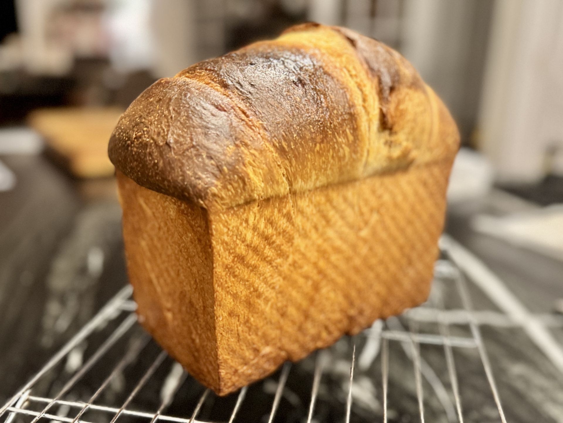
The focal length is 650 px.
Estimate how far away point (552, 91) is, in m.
1.086
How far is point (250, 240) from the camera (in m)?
0.337
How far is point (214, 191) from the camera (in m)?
0.308
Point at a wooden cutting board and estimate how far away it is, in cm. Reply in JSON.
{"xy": [77, 137], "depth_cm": 96.5}
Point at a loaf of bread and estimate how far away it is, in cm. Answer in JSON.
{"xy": [280, 198], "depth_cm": 34.1}
